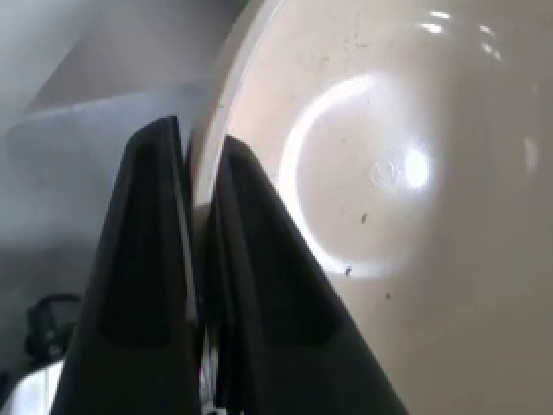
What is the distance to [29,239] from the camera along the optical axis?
737mm

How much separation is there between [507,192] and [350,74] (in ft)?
0.188

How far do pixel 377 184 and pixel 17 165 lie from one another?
63.8cm

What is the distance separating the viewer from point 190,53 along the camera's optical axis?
740 mm

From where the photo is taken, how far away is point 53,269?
75.3 cm

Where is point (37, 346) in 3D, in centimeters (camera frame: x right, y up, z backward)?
(-20.9, -12.3, -55.6)

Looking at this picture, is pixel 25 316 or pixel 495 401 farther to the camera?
pixel 25 316

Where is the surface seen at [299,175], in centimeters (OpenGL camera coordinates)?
(0.5, 0.8, -18.0)

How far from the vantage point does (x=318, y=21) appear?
15.6 cm

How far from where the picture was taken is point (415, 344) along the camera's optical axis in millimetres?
197

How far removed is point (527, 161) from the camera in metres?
0.197

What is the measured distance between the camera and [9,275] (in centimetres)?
72.0

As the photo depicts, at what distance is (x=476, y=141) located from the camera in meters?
0.195

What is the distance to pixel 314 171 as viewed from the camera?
0.181m

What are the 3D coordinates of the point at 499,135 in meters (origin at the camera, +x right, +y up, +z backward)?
(0.059, 0.020, -0.196)

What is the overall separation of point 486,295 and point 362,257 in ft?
0.123

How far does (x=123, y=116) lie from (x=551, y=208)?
68.9cm

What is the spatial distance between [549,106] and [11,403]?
17.88 inches

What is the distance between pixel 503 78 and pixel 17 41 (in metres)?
0.327

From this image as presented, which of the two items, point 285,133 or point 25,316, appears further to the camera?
point 25,316
